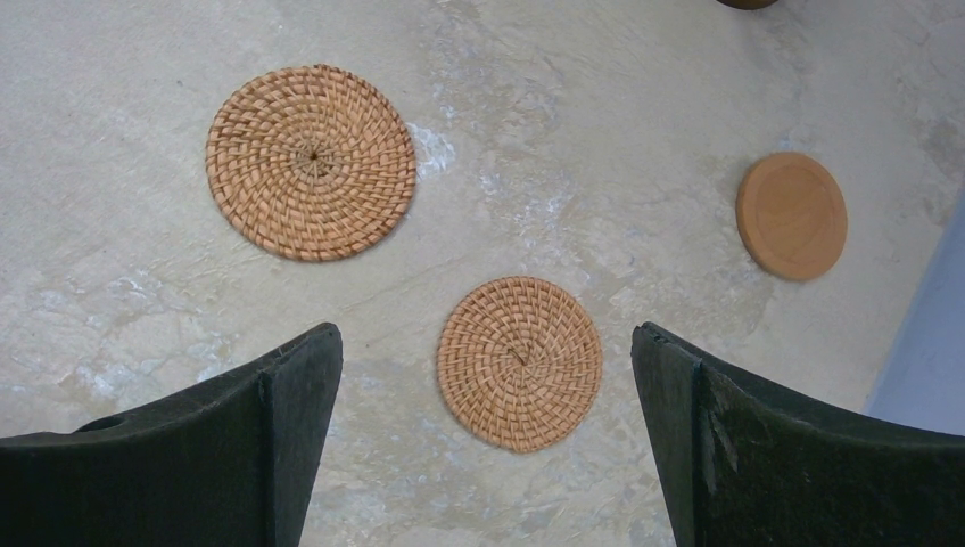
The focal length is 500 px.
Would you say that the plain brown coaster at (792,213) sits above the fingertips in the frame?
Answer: Yes
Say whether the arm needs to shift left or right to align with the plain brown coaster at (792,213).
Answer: Right
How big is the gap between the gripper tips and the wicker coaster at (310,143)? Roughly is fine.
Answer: Approximately 17 centimetres
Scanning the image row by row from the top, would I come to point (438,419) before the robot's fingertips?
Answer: No
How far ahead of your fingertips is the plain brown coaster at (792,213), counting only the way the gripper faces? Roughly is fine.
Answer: Approximately 17 centimetres
